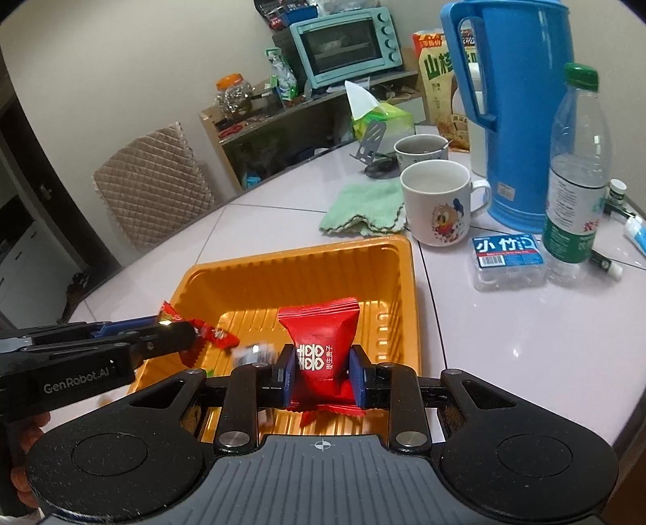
Looking through the camera, the spot at 234,136 is about 90.6 cm away.
Between the spot at 234,136 and the spot at 176,107, the distance is 46.6 cm.
Measured from the camera, the spot at 511,73 is 20.8 cm away.
Straight-line distance, the spot at 556,406 to the spot at 447,263: 20.4 cm.
Along the camera's viewing axis, the spot at 388,100 is 107.6 cm out.
Of the two, the spot at 556,406 and the spot at 447,263, the farther is the spot at 447,263.
